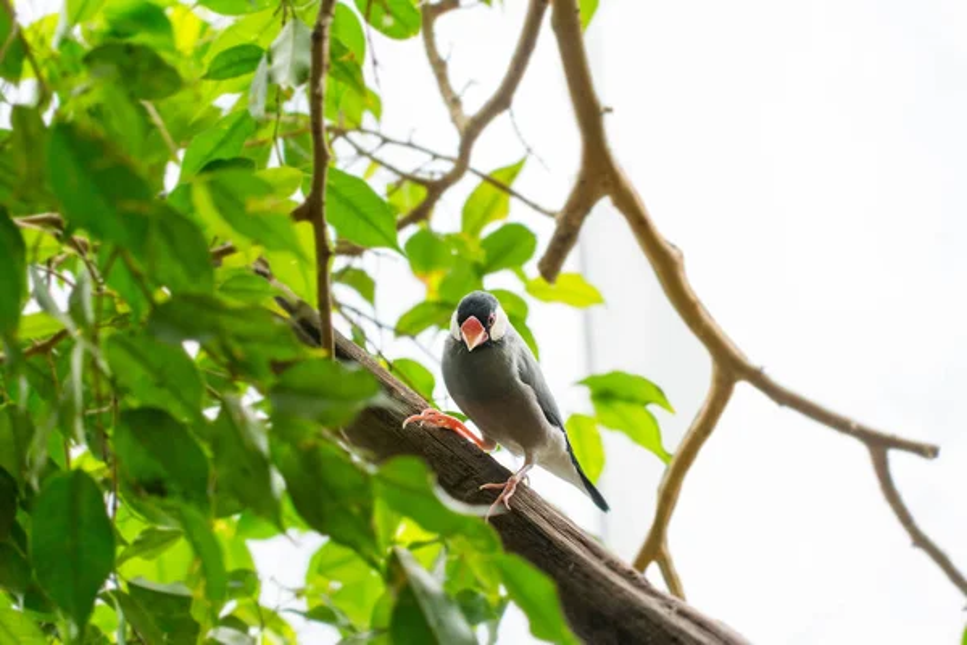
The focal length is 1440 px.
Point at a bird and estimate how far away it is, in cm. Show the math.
Location: (503, 397)
Opposite edges: (455, 308), (603, 510)
Span in the image = √((603 − 455)² + (510 − 308)²) = 250 px
Physical span ≈ 12.3 cm
Distance = focal length × physical span ÷ span in the image = 1440 × 12.3 ÷ 250 = 70.8 cm
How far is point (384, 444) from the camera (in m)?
0.563
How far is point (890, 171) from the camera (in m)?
0.878
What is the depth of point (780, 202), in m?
0.935
